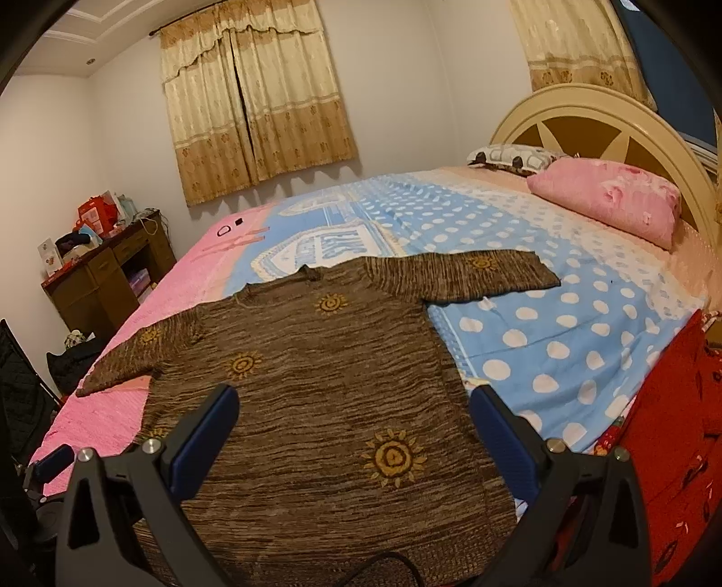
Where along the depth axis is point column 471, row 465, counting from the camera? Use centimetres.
about 18.9 centimetres
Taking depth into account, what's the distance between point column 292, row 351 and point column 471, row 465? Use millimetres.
about 242 millimetres
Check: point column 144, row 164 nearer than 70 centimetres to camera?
no
